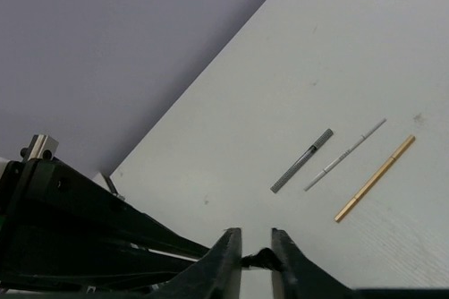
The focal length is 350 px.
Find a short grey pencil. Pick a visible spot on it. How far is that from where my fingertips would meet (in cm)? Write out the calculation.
Where the fingertips would meet: at (256, 234), depth: about 14.9 cm
Short grey pencil: at (326, 136), depth: about 53.6 cm
Forward = object depth - fingertip depth = 53.6 - 14.9 = 38.7 cm
Right of the fingertips: about 10.6 cm
Down from the fingertips: about -9.4 cm
Distance = sqrt(forward^2 + right^2 + down^2) = sqrt(38.7^2 + 10.6^2 + (-9.4)^2) = 41.2 cm
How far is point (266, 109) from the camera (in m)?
0.630
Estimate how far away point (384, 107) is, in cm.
50.9
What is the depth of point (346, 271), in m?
0.437
